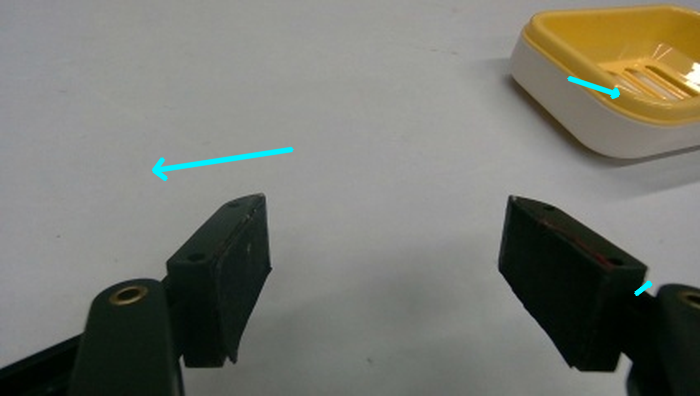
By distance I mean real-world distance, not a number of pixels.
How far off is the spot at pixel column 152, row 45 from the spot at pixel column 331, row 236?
8.9in.

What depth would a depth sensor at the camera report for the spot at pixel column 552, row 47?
10.1in.

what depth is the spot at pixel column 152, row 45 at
11.1in.

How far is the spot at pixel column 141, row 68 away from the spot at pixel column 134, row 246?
6.8in.

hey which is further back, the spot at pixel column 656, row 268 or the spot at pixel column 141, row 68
The spot at pixel column 141, row 68.

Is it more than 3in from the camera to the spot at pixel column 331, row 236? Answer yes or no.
Yes.

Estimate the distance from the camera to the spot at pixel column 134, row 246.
6.0in.

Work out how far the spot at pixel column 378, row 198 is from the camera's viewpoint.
8.1in.

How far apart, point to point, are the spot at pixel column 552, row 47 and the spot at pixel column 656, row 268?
6.4in.

